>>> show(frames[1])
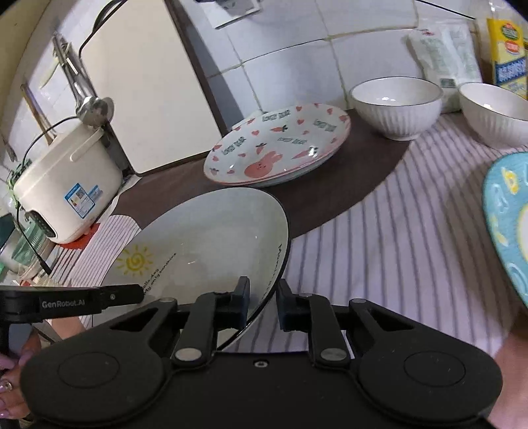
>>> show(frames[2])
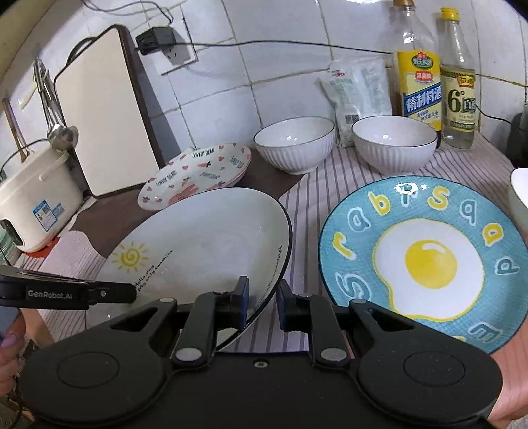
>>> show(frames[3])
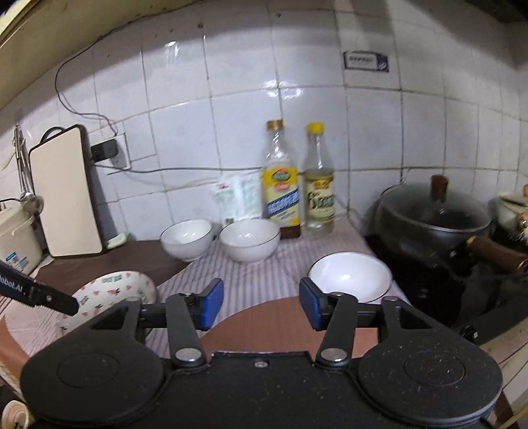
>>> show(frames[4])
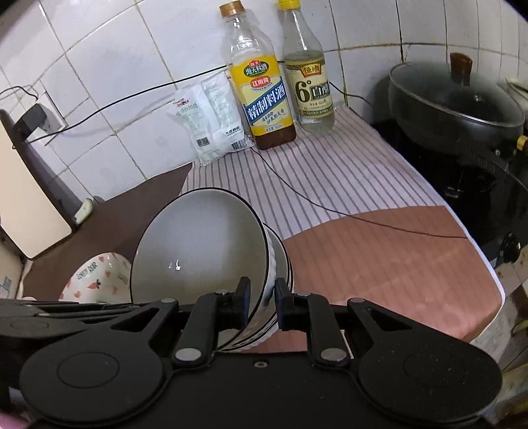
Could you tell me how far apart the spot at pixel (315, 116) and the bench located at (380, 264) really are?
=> 10.9 inches
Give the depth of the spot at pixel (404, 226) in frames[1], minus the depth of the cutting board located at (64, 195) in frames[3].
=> -13.8 inches
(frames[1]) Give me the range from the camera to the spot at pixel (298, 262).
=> 7.8 inches
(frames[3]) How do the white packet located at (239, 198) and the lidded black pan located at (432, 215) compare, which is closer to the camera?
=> The lidded black pan
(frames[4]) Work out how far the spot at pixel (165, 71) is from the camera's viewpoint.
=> 13.0 inches
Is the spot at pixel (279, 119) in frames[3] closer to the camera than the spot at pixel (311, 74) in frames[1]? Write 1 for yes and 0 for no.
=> 0
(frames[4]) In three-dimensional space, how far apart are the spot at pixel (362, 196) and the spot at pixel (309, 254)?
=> 4.3 inches
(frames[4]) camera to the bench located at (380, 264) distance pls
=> 9.2 inches
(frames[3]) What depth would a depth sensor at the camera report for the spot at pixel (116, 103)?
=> 18.5 inches
